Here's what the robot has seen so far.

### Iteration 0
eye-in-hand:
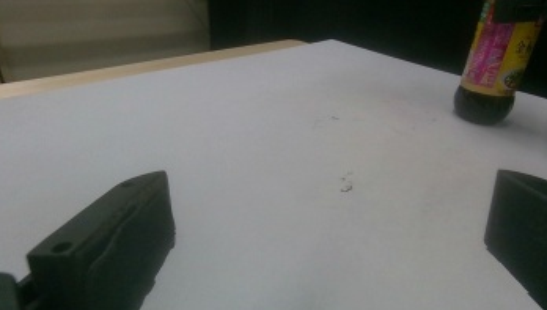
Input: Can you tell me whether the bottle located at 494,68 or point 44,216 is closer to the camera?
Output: point 44,216
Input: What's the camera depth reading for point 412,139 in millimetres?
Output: That's 346 mm.
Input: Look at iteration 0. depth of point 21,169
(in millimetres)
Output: Somewhere near 256 mm.

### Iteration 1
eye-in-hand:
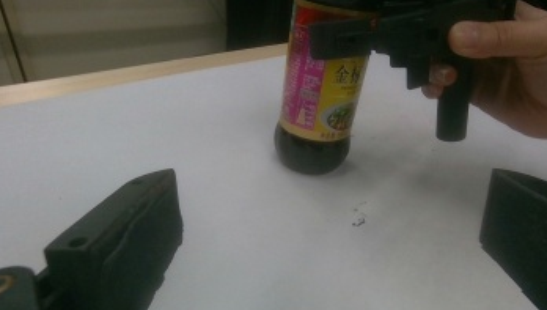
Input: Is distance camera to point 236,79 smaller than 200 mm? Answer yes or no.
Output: No.

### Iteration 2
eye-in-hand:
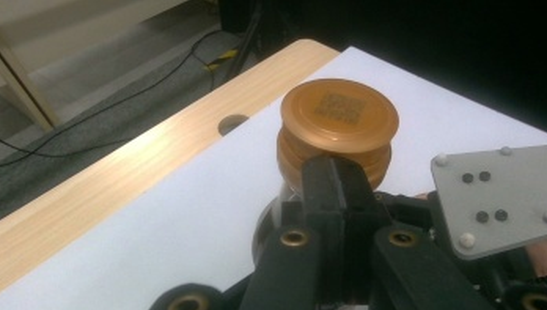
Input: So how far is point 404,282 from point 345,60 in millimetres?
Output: Close to 531 mm.
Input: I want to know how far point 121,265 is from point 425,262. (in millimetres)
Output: Roughly 334 mm in a straight line.
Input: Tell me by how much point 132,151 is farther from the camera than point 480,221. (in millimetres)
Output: Point 132,151 is 336 mm farther back.
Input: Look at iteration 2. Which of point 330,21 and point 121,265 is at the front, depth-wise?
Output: Point 121,265 is nearer the lens.
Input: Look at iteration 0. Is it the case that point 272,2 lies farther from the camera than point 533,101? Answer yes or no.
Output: Yes.
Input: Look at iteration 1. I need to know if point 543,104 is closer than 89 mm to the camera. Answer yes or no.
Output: No.
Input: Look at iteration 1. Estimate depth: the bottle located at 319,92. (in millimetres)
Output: About 244 mm from the camera.
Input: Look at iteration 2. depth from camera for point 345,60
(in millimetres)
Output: The depth is 551 mm.
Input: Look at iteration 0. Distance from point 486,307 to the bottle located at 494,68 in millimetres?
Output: They're about 286 mm apart.
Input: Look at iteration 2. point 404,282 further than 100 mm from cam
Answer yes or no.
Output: No.
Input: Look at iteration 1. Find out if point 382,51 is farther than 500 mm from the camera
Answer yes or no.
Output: No.
